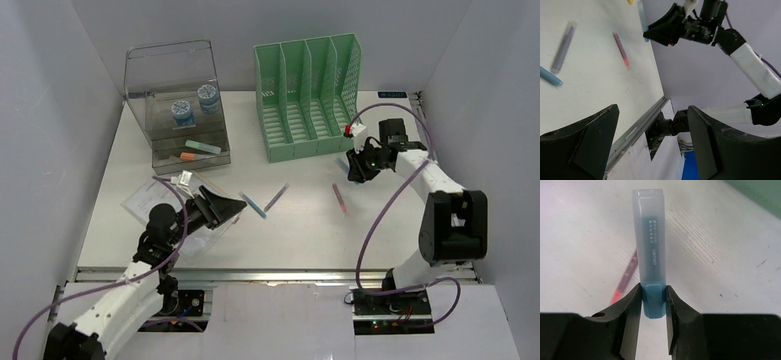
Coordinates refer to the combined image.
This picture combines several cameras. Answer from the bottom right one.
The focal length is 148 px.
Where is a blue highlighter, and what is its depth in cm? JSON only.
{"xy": [651, 255], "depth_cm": 12.2}
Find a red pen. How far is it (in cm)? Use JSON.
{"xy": [626, 275], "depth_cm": 22.5}
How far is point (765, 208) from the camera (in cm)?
18.9
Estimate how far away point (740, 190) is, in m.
0.187
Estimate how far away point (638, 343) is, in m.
0.251
